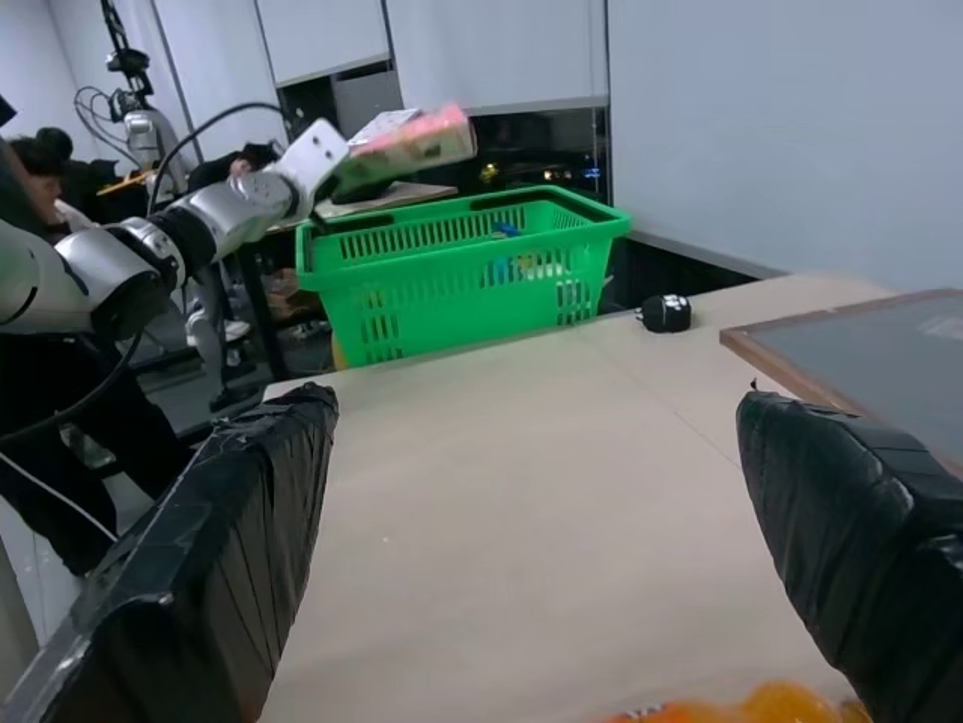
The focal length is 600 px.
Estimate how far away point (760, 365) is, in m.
0.564
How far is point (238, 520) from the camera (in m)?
0.063
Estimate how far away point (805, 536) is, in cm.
7.9
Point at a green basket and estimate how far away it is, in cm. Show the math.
Pixel: (416, 279)
Opposite edges: (320, 297), (609, 247)
Span in the image = √((609 − 320)² + (297 − 247)²) = 293 px
Physical span ≈ 35.3 cm
Distance = focal length × physical span ÷ span in the image = 600 × 35.3 ÷ 293 = 72.3 cm
